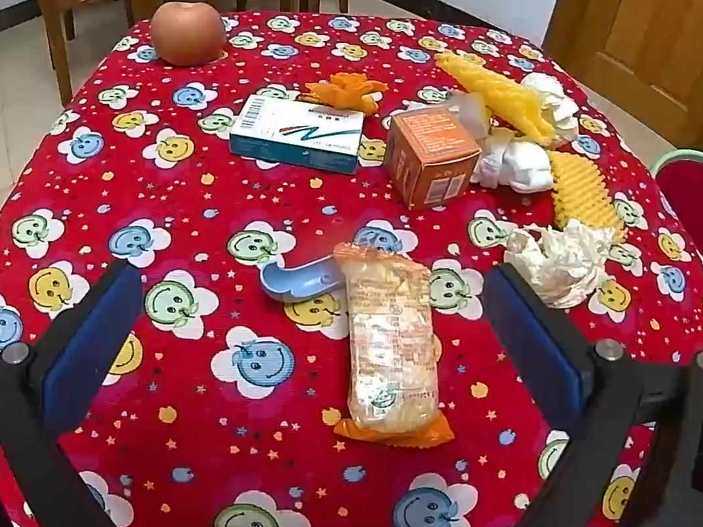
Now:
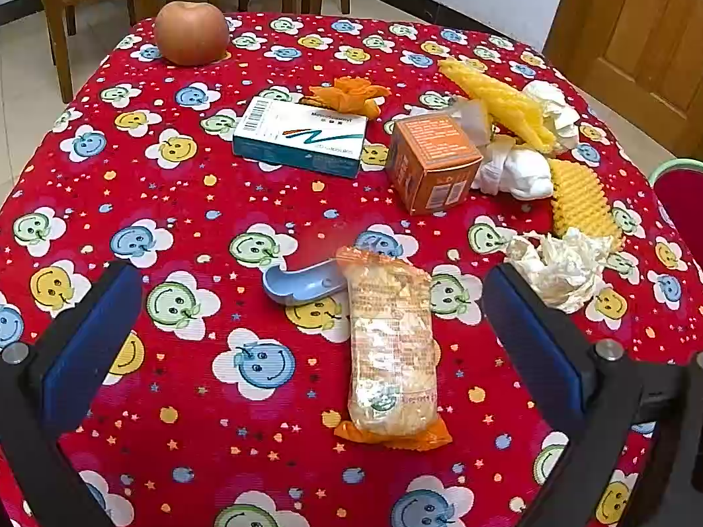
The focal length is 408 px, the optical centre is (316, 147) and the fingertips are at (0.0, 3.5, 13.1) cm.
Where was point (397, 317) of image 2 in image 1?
[396, 312]
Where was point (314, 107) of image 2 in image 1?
[311, 104]
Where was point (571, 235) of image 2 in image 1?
[572, 226]
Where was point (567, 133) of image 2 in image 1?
[566, 125]
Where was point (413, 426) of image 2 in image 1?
[413, 423]
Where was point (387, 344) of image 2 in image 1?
[386, 340]
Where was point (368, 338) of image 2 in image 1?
[367, 334]
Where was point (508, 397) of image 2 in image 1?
[510, 392]
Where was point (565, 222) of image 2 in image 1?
[566, 214]
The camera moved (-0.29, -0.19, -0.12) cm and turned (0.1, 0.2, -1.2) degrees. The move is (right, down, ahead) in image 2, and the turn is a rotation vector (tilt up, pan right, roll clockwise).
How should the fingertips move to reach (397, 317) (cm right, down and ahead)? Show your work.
In image 1: (396, 312)
Lens distortion: too large to triangulate
Depth: about 17.6 cm
Right of the camera: about 3.8 cm
Down from the camera: about 7.9 cm
Offset = (right, down, depth) - fingertips = (3.8, 7.9, 17.6) - (0.0, 3.5, 13.1) = (3.8, 4.4, 4.5) cm
Is that point where the fingertips would close? no
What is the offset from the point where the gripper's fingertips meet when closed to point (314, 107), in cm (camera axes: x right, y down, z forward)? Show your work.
In image 1: (311, 104)
Lens distortion: small
Corrected for the turn = (311, 104) rotated by (-0.1, -0.2, 1.2) degrees = (310, 105)
Disparity in x = 310 - 314 = -4 px, too small to triangulate
Depth: about 30.7 cm
Right of the camera = (x - centre x) * depth / focal length = (314 - 316) * 30.7 / 408 = -0.2 cm
Down from the camera = (y - centre y) * depth / focal length = (107 - 147) * 30.7 / 408 = -3.0 cm
Offset = (right, down, depth) - fingertips = (-0.2, -3.0, 30.7) - (0.0, 3.5, 13.1) = (-0.2, -6.5, 17.6) cm
Is that point where the fingertips would close? no
